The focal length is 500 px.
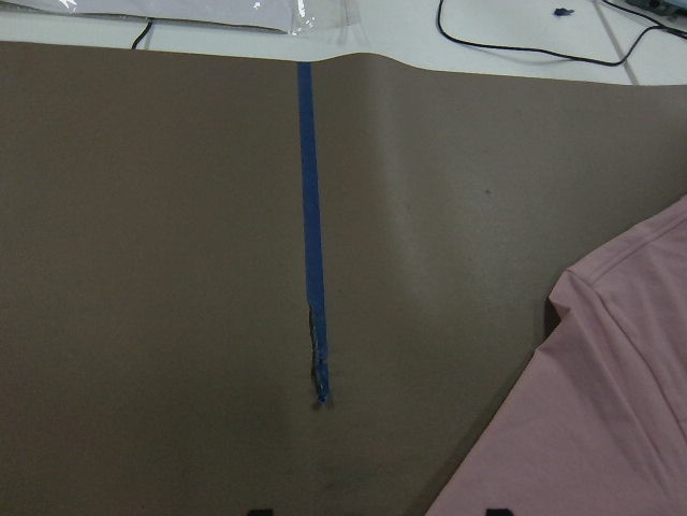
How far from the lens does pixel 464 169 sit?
1.131 ft

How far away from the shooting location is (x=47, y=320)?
0.838ft

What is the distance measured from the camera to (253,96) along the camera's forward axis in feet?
1.148

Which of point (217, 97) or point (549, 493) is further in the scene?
point (217, 97)

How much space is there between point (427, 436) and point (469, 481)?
0.028 metres

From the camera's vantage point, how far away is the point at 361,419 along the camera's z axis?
25.4cm

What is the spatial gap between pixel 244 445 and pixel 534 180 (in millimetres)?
256

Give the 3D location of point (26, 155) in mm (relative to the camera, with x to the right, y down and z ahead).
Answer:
(-192, -64, 301)

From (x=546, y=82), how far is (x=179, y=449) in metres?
0.375

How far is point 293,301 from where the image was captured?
280 millimetres

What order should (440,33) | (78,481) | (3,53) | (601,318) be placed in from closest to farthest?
1. (78,481)
2. (601,318)
3. (3,53)
4. (440,33)

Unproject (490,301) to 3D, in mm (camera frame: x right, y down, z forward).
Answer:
(87, 24, 298)

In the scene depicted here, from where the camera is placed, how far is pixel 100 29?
507mm

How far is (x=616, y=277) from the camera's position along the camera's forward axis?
1.038 feet

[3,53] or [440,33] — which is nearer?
[3,53]

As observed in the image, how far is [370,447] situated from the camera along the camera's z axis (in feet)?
0.813

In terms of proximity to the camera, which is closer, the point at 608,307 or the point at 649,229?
the point at 608,307

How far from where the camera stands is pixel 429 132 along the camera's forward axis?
35.6cm

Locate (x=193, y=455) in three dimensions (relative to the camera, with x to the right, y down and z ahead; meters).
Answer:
(-0.071, 0.091, 0.235)

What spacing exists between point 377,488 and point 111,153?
0.249 meters

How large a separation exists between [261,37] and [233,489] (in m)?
0.462

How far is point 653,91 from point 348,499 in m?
0.404

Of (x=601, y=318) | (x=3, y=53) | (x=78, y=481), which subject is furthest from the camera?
(x=3, y=53)
